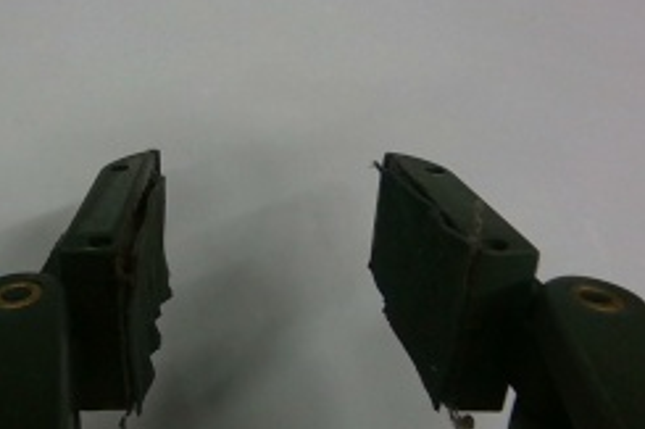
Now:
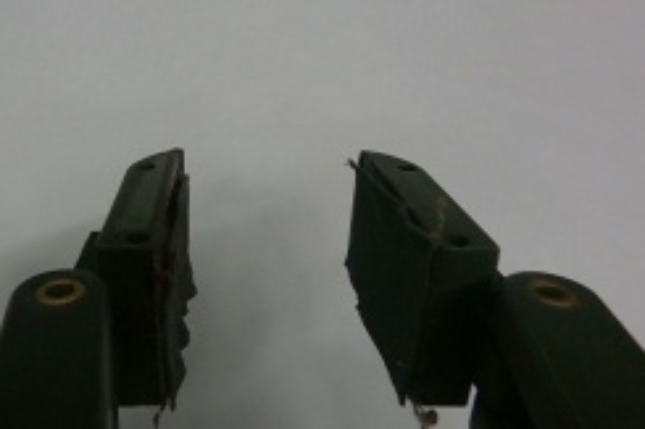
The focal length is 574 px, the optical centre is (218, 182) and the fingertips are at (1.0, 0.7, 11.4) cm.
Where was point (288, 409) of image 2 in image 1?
[308, 407]
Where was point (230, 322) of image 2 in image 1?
[237, 318]
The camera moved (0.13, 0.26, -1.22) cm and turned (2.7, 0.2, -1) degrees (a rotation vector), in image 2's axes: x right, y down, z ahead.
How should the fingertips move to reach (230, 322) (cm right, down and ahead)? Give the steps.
In image 1: (237, 318)
Lens distortion: small
Corrected for the turn = (237, 318) rotated by (-2.7, -0.2, 1) degrees = (233, 347)
Shift in y = 347 − 322 = 25 px
Pixels from centre = 347 − 182 = 165 px
Depth = (focal length × move down − pixels from centre × move ahead) ÷ shift = (574 × 0.26 − 165 × (-1.22)) ÷ 25 = (149.24 − (-201.3)) ÷ 25 = 350.54 ÷ 25 = 14.0 cm
Right of the camera = (x − centre x) × depth ÷ focal length = (230 − 218) × 14.0 ÷ 574 = 0.3 cm
Down from the camera = (y − centre y) × depth ÷ focal length = (322 − 182) × 14.0 ÷ 574 = 3.4 cm
From the fingertips = (right, down, depth) − fingertips = (0.3, 3.4, 14.0) − (1.0, 0.7, 11.4) = (-0.7, 2.7, 2.6) cm
Would the fingertips close on that exact spot? no
